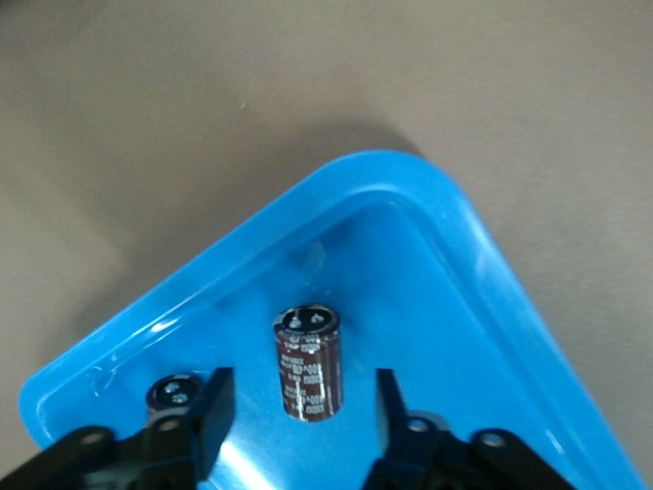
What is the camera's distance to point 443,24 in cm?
14.4

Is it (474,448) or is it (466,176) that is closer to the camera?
(474,448)

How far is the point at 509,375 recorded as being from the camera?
183 millimetres

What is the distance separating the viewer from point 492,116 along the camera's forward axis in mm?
151

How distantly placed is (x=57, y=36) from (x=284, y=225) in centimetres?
13.2

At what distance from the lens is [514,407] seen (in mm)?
188

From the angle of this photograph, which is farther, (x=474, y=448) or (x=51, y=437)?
(x=51, y=437)

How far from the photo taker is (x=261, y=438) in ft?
0.739

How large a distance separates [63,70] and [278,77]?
98mm

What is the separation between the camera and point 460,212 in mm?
133

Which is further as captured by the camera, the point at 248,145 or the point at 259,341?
the point at 259,341

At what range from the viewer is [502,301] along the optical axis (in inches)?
5.60

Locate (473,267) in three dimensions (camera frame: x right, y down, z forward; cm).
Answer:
(5.2, 0.8, 14.1)

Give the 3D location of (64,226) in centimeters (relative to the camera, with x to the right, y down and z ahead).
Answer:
(-13.5, -0.9, 20.5)

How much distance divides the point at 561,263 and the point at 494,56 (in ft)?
0.285

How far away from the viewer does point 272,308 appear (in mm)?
193

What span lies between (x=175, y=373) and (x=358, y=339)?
106 mm

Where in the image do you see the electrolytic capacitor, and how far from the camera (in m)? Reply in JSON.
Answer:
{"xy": [308, 363], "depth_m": 0.149}
